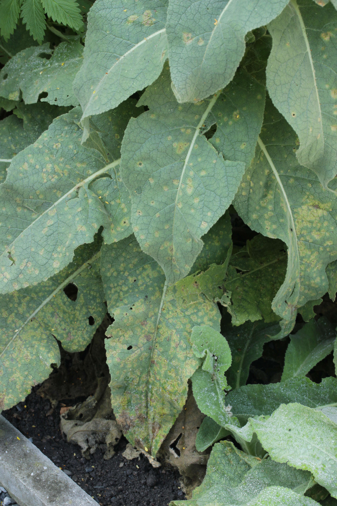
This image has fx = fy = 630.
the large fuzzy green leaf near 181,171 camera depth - 63.2 centimeters
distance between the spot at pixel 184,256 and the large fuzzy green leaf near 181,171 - 8.7 centimeters
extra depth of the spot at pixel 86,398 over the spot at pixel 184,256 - 21.1 centimeters
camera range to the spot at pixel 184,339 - 69.1 centimeters
